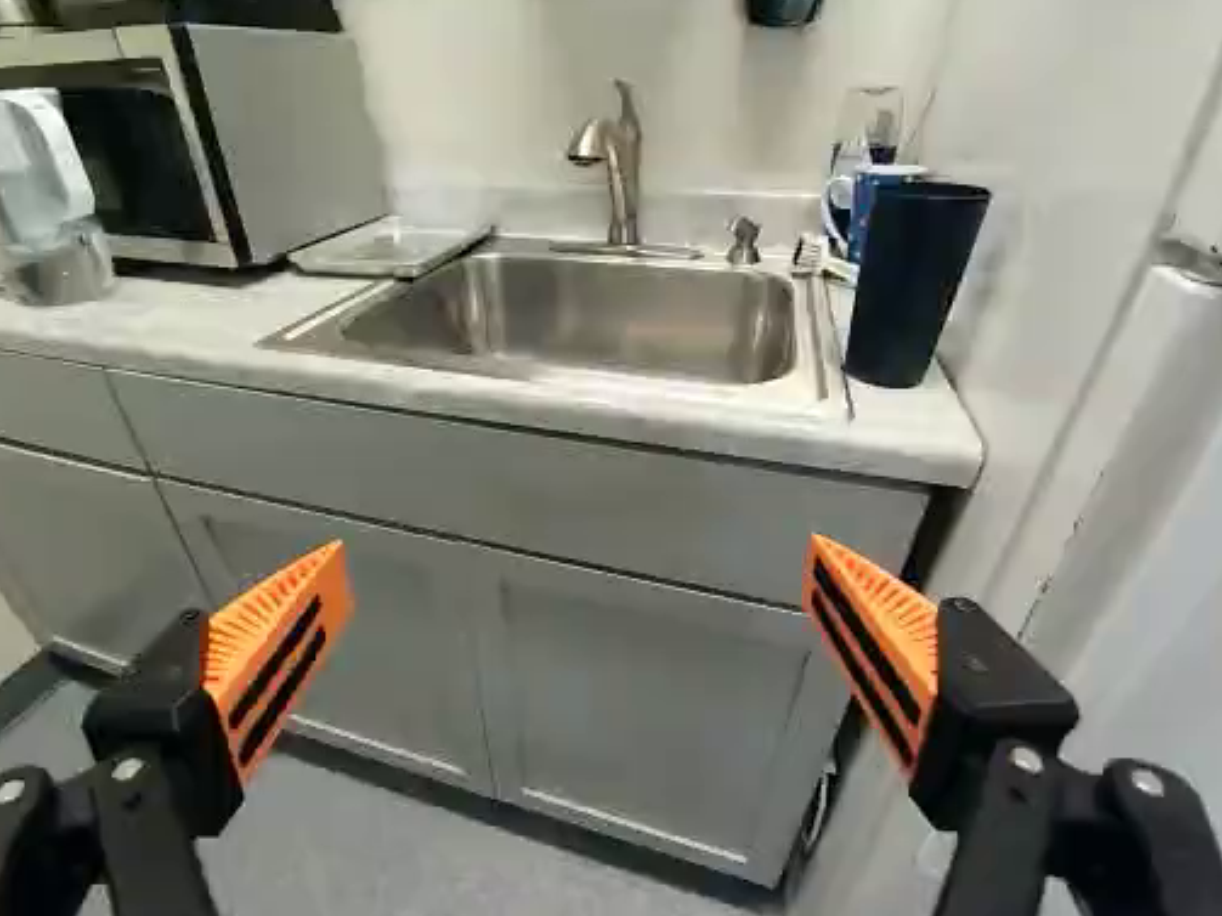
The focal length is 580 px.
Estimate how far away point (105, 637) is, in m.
1.078
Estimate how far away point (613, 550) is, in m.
0.626
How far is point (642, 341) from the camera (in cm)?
94.8
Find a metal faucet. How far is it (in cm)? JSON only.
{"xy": [606, 142], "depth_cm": 71.7}
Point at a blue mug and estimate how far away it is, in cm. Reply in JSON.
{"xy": [853, 193], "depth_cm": 78.7}
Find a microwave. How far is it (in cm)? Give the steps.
Pixel: (227, 144)
Endpoints: (155, 25), (155, 261)
Size in pixels = 261 - 25 = 236 px
Actual size ≈ 30.9 cm
Depth = focal length * actual size / size in pixels = 580 * 30.9 / 236 = 75.9 cm
